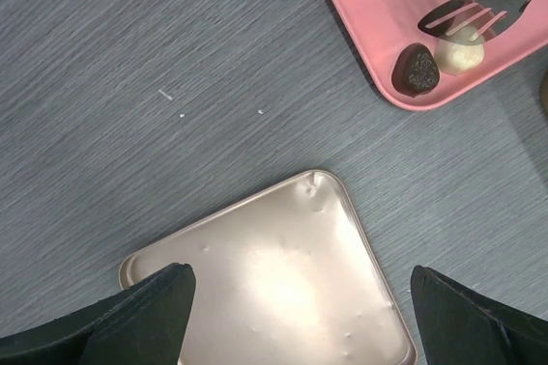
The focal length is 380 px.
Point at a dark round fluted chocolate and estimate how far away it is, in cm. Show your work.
Location: (416, 73)
Edge pixels: (406, 47), (421, 94)
Span in the image = √((421 - 406)² + (94 - 47)²) = 49 px
True span ≈ 3.2 cm
Depth = focal length · true span / span in the image = 380 · 3.2 / 49 = 24.8 cm
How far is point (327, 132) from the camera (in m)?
0.271
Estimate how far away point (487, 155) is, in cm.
27.6
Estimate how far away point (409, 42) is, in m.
0.254
